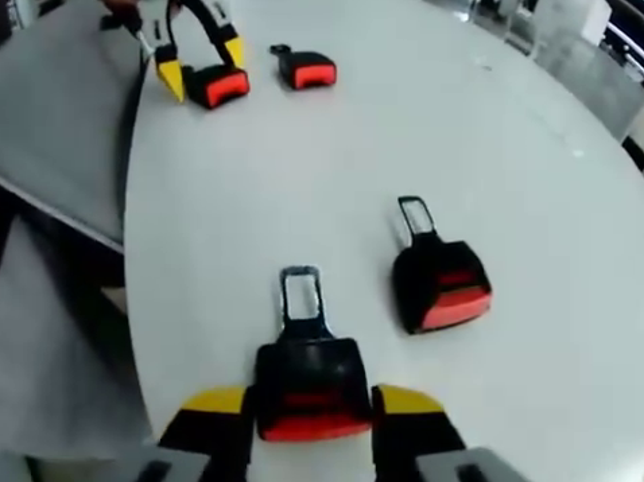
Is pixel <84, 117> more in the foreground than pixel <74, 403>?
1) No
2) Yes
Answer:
1)
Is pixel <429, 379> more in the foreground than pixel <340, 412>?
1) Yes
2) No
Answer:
2)
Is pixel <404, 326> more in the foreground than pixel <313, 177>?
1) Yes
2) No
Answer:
1)
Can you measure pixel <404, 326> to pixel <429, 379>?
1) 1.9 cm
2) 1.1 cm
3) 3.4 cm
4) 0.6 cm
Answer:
3)
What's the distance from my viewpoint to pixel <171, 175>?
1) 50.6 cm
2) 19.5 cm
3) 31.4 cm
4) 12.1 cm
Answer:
2)
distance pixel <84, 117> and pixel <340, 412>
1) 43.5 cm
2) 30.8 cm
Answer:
2)
